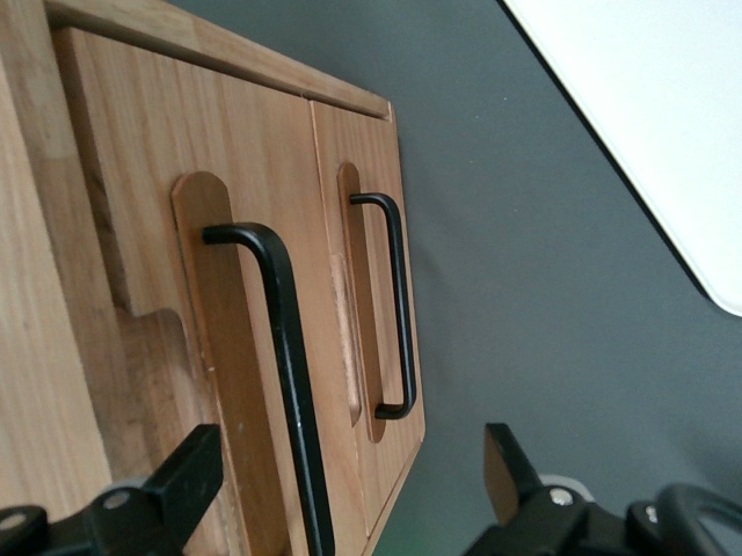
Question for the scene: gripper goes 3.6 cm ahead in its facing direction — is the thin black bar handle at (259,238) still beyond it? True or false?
False
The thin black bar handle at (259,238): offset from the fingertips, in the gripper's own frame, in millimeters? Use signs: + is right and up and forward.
-34, 66, 19
